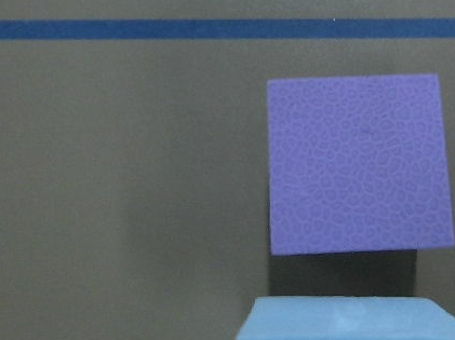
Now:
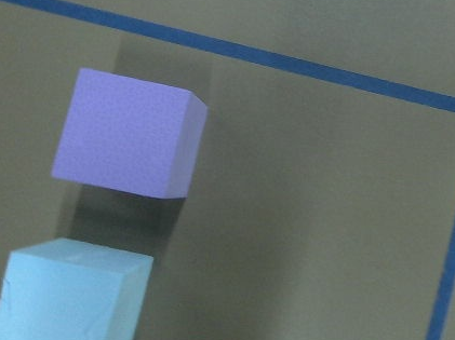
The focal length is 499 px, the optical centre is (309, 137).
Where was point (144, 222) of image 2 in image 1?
[366, 294]
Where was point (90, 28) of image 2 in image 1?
[217, 47]
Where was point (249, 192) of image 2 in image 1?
out of view
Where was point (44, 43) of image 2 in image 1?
[162, 82]
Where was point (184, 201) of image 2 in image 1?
[412, 248]
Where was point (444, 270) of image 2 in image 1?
out of view
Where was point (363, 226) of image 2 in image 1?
out of view
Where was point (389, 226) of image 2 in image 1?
out of view
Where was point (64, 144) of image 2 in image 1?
[277, 199]
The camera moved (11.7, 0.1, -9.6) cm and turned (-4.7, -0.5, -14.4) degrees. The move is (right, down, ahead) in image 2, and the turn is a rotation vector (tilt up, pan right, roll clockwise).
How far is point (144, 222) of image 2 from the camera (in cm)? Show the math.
In image 1: (366, 294)
Lens distortion: small
With the camera's turn undone = (366, 294) rotated by (4.7, 0.5, 14.4) degrees = (334, 260)
Disparity in x = 334 − 144 = 190 px
Pixels from centre = 334 − 309 = 25 px
Depth = (focal length × move right − pixels from centre × move ahead) / disparity = (499 × 11.7 − 25 × (-9.6)) / 190 = (5838.3 − (-240)) / 190 = 6078.3 / 190 = 32.0 cm
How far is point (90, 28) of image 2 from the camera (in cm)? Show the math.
In image 1: (217, 47)
Lens distortion: small
With the camera's turn undone = (217, 47) rotated by (4.7, 0.5, 14.4) degrees = (251, -15)
Disparity in x = 251 − 90 = 161 px
Pixels from centre = 251 − 309 = -58 px
Depth = (focal length × move right − pixels from centre × move ahead) / disparity = (499 × 11.7 − (-58) × (-9.6)) / 161 = (5838.3 − 556.8) / 161 = 5281.5 / 161 = 32.8 cm
